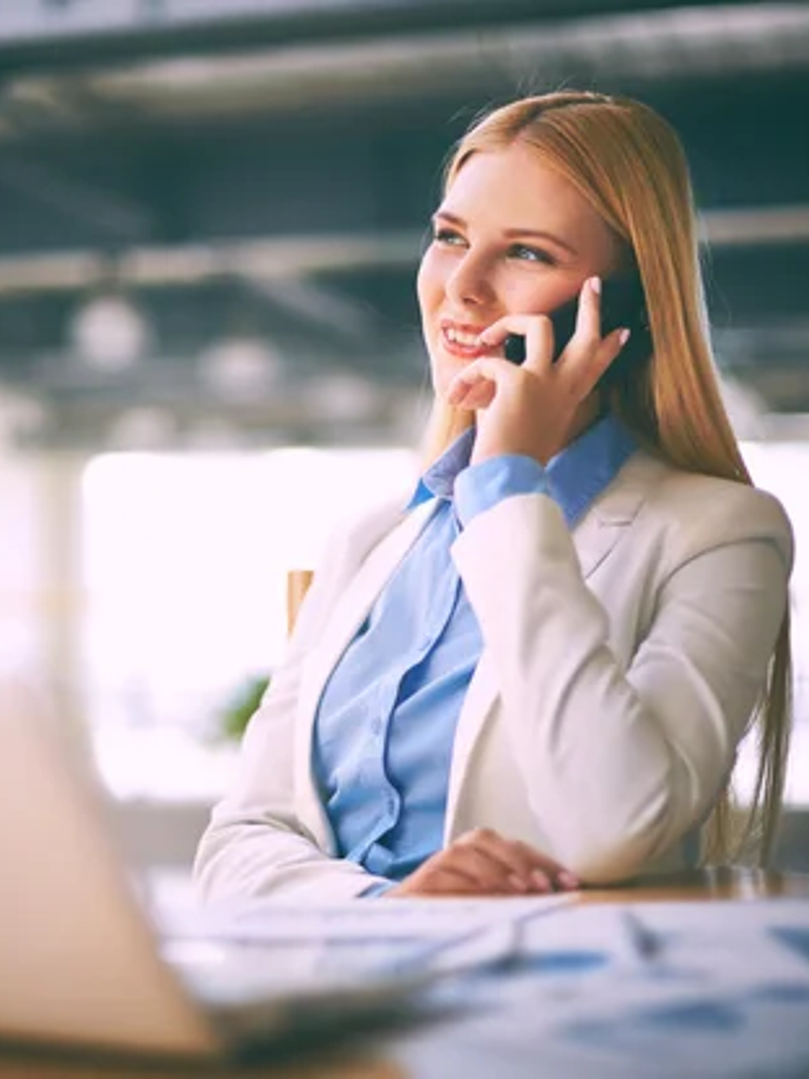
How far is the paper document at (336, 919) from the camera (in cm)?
99.3
